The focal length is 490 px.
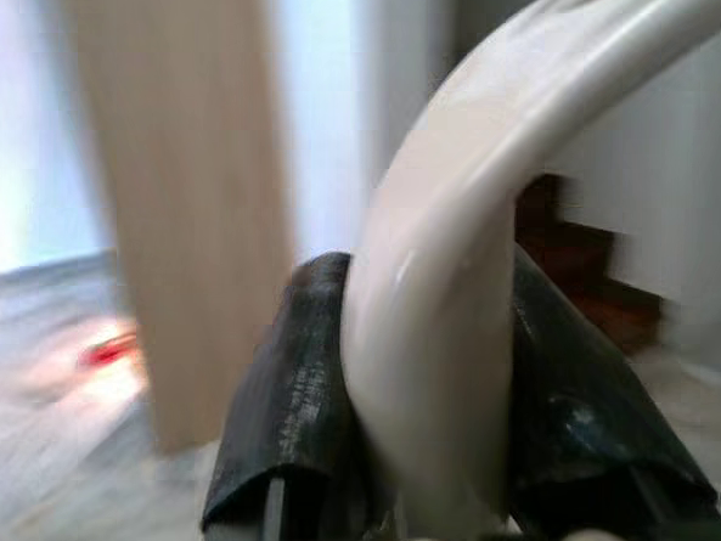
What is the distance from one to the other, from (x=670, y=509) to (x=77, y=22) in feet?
3.633

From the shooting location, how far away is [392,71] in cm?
82.2

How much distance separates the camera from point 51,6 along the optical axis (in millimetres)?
860

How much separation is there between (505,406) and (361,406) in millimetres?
17

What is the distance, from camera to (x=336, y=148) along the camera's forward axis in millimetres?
862

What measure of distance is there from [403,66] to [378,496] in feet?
2.809

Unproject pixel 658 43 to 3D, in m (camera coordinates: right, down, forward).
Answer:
(0.036, -0.027, 0.059)

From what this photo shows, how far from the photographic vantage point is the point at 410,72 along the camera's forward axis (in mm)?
836

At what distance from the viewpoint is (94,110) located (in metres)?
0.940

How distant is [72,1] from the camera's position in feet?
2.860

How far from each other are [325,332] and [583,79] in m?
0.045

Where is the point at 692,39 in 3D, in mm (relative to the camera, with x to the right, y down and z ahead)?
(40, -28, 60)

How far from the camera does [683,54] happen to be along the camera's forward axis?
64mm

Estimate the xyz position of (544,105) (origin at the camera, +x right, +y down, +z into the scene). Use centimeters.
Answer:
(2.4, -2.1, 6.3)

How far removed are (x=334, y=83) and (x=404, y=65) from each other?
122mm

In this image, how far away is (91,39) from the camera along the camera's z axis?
90.3 centimetres

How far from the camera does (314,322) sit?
65 mm
